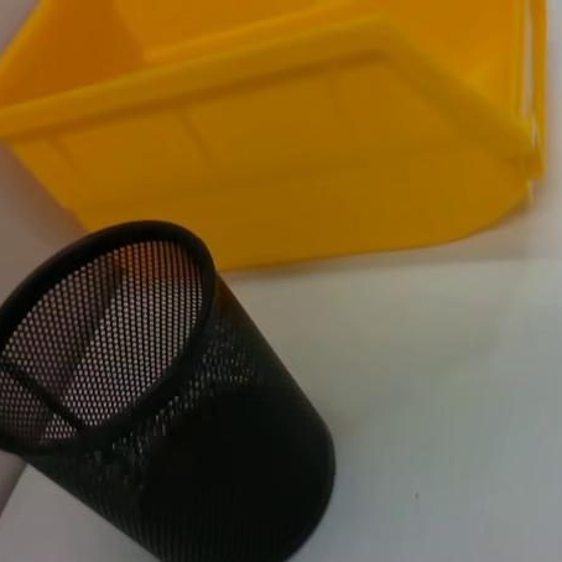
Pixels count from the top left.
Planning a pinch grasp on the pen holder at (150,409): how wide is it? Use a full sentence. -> The pen holder at (150,409) is approximately 7.7 cm in width.
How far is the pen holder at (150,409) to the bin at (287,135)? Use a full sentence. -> Taking depth into account, the pen holder at (150,409) and the bin at (287,135) are 13.2 cm apart.
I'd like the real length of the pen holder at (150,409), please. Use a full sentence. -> The longest side of the pen holder at (150,409) is approximately 13.0 cm.
